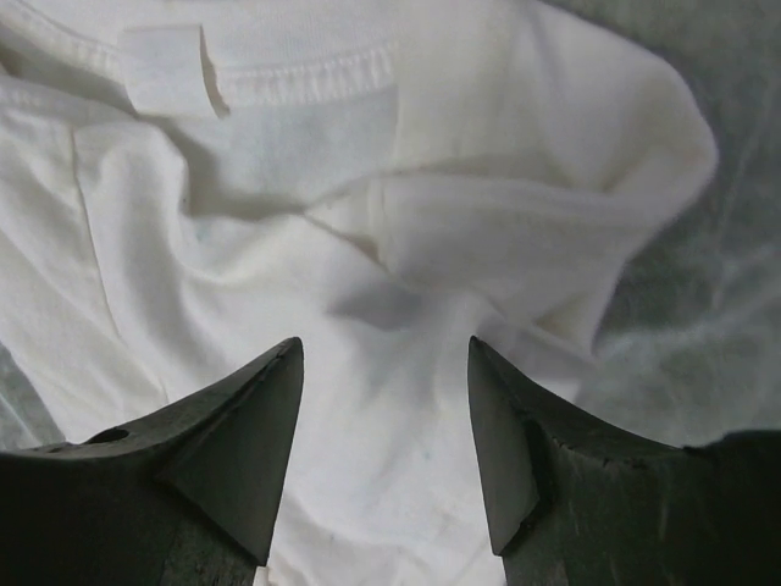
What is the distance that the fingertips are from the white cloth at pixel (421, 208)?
Straight-line range from the fingertips to the white cloth: 1.8 in.

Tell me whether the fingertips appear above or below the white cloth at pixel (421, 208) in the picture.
In the picture, the fingertips are below the white cloth at pixel (421, 208).

